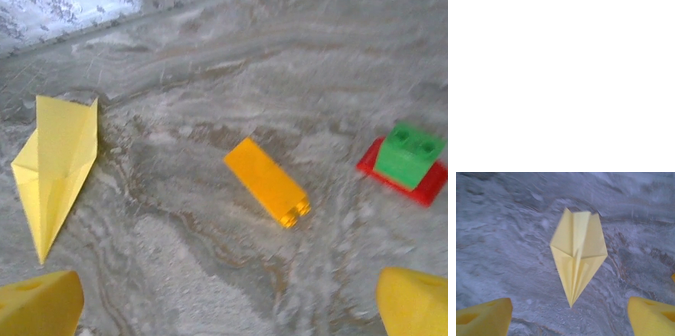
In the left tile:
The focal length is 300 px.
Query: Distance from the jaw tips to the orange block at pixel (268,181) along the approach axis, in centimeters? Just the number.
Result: 15.5
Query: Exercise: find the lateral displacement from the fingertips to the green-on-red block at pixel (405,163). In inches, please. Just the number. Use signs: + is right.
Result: 4.7
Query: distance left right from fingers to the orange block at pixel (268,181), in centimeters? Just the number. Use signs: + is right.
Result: 3.4
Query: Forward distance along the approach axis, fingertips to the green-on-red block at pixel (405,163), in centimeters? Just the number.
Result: 11.3
